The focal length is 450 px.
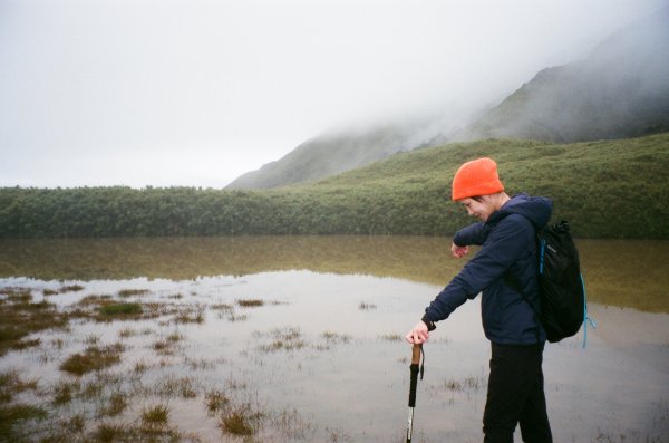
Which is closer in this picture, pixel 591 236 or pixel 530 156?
pixel 591 236

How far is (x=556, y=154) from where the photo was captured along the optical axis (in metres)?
55.8

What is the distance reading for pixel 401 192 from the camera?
43500 mm

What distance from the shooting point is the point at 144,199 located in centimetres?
4419

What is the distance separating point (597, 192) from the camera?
3356 cm

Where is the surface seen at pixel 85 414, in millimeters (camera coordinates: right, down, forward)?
(-3395, 2628, 6133)

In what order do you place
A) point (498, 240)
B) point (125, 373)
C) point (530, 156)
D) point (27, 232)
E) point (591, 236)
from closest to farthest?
point (498, 240), point (125, 373), point (591, 236), point (27, 232), point (530, 156)

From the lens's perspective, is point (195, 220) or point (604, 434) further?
point (195, 220)

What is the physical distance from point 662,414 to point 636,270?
1490 cm

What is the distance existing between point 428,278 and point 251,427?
529 inches

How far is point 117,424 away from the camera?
5.82 metres

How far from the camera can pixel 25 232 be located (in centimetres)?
4247

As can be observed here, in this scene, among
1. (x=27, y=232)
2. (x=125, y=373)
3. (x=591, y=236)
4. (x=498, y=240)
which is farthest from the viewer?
(x=27, y=232)

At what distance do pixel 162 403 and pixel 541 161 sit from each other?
47101mm

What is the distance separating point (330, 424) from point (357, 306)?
7.54 m

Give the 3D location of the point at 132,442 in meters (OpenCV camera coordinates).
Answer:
(-2.43, 2.65, 5.39)

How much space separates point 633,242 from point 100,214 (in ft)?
144

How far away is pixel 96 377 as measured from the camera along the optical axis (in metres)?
7.66

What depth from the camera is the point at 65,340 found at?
32.6ft

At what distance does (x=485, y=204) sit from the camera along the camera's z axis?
382 cm

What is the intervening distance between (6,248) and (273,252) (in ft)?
70.3

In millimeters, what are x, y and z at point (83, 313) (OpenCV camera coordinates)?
(-7056, 2566, 12633)

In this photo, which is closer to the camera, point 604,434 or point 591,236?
point 604,434
